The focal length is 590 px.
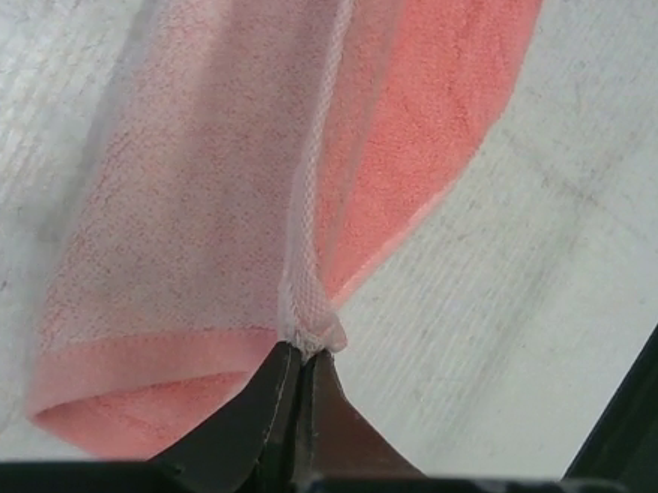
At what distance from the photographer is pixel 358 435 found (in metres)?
0.09

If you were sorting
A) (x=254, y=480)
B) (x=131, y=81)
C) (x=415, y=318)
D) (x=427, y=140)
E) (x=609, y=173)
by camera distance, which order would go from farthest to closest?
(x=609, y=173), (x=415, y=318), (x=427, y=140), (x=131, y=81), (x=254, y=480)

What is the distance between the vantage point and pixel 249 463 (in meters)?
0.07

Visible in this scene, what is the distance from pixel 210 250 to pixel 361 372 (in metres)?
0.08

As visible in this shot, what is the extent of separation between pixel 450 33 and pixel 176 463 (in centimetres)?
18.7

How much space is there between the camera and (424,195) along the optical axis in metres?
0.22

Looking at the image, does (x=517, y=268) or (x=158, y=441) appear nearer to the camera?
(x=158, y=441)

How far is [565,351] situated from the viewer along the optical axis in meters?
0.28

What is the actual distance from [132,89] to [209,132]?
26 millimetres

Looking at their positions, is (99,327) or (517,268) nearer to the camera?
(99,327)

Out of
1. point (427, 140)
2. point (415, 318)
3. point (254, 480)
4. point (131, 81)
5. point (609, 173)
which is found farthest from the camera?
point (609, 173)

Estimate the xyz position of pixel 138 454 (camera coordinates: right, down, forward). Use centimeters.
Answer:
(-6.7, 7.3, 20.1)

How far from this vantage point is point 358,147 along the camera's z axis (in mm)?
202

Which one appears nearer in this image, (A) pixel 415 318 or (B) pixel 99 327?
(B) pixel 99 327

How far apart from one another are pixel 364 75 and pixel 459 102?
0.143 feet

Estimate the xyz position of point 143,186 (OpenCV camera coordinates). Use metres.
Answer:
(-0.059, -0.019, 0.189)

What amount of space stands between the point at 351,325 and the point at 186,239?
74 mm

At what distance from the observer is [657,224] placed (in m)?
0.28

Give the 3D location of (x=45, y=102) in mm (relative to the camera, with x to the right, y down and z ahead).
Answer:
(-85, -43, 179)

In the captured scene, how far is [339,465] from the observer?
0.250ft

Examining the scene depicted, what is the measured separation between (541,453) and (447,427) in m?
0.06

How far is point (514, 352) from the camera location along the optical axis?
0.26 m

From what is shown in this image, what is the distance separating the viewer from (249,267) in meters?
0.20
